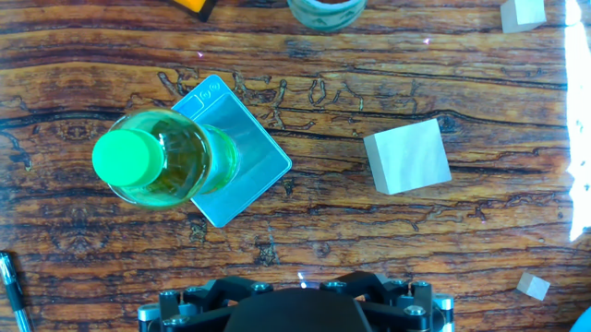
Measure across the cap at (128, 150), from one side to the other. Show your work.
Actual size ≈ 2.9 cm
Edges: (128, 129), (128, 185)
Size in pixels = 185 − 129 = 56 px
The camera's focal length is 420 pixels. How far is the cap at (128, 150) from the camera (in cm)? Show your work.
Distance from the camera = focal length × actual size ÷ size in pixels = 420 × 2.9 ÷ 56 = 21.8 cm
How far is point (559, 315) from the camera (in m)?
0.45
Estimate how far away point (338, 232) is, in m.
0.44
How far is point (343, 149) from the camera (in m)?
0.44
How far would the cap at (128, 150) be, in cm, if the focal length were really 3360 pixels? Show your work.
Distance from the camera = focal length × actual size ÷ size in pixels = 3360 × 2.9 ÷ 56 = 174.0 cm
